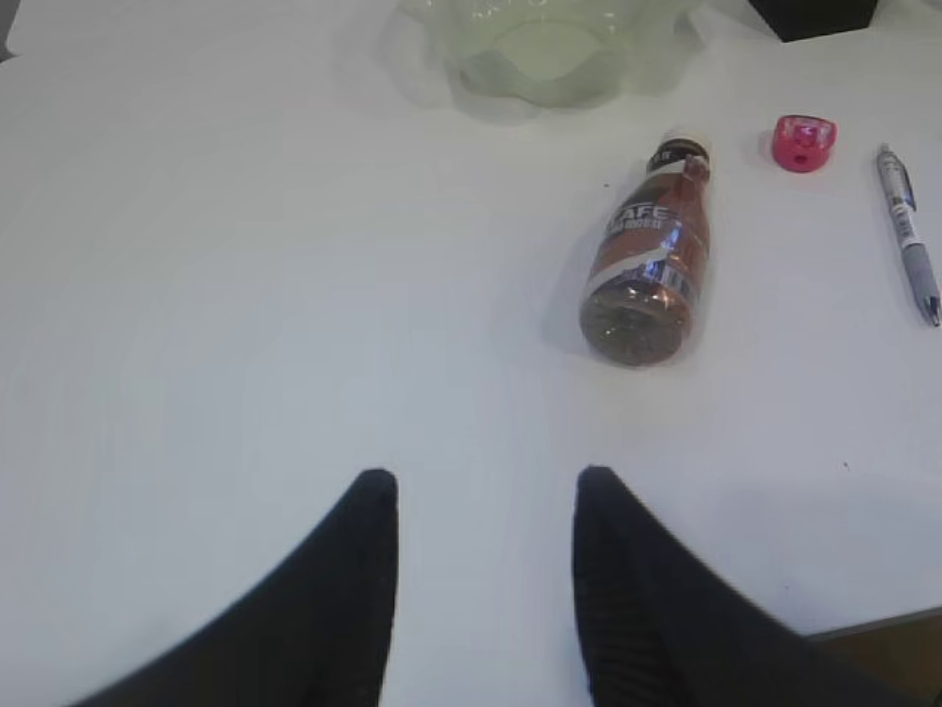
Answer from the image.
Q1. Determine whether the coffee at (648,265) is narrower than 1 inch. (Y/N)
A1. N

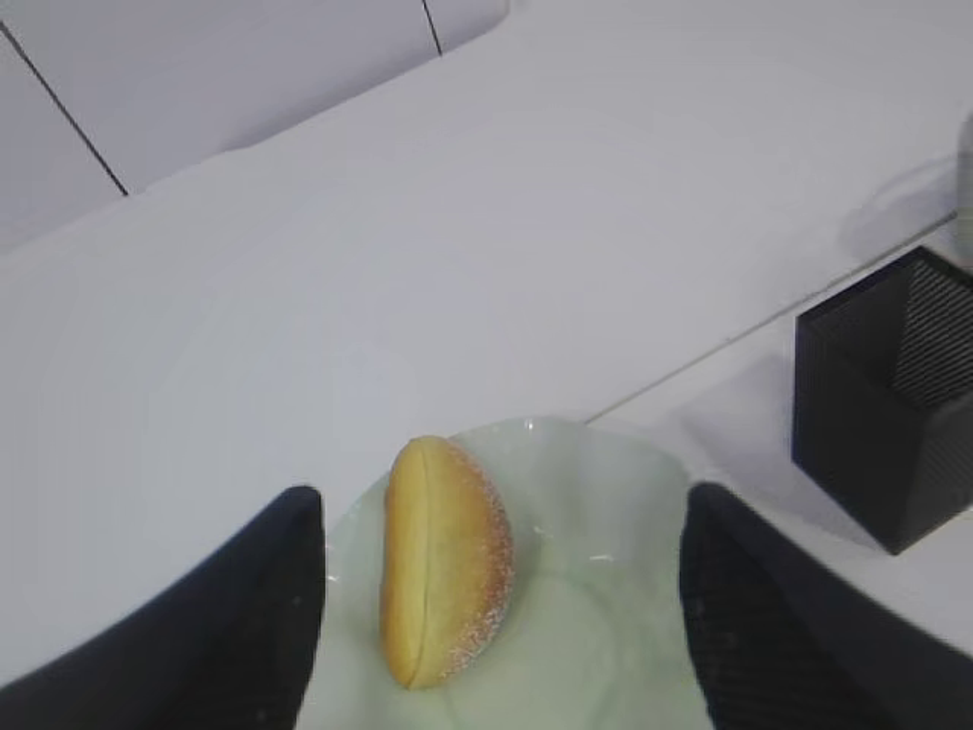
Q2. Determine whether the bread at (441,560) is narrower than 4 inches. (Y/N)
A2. Y

